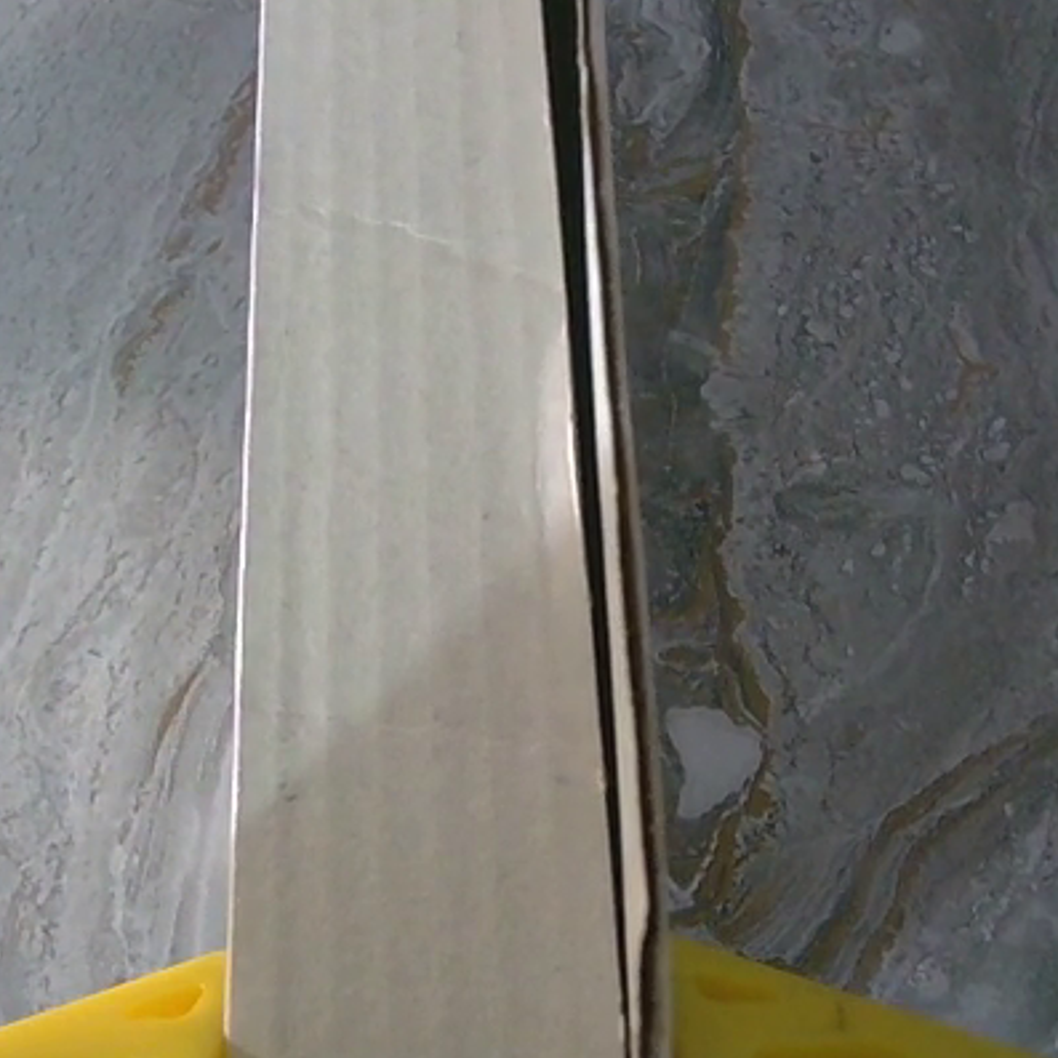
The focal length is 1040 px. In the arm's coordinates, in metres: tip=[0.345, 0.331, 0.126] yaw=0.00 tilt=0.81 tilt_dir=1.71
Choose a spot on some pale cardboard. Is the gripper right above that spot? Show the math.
Pale cardboard: pixel (449, 1038)
Where the gripper would land: (449, 994)
Error right in the image ≈ 0.004 m
Error up in the image ≈ -0.003 m
Image right, in the arm's axes = (cos(yaw), sin(yaw)) = (cos(0.00), sin(0.00)) = (1.000, 0.000)
Image up, in the arm's axes = (-sin(yaw), cos(yaw)) = (0.000, 1.000)
Move = error right * image right + error up * image up = 0.004 * (1.000, 0.000) + (-0.003) * (0.000, 1.000) = (0.004, -0.003) m
New position = tip + move = (0.345, 0.331) + (0.004, -0.003) = (0.349, 0.328) m
Distance to move = sqrt(0.004^2 + (-0.003)^2) = 0.005 m
Lined up (within 0.02 m)? 0.005 < 0.02, so yes
